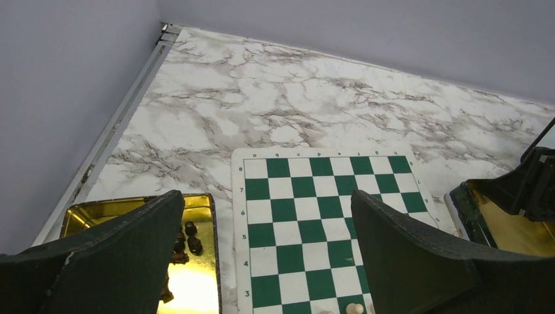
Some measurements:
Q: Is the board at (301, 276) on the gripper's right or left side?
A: right
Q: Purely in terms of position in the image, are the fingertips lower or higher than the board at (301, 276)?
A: higher
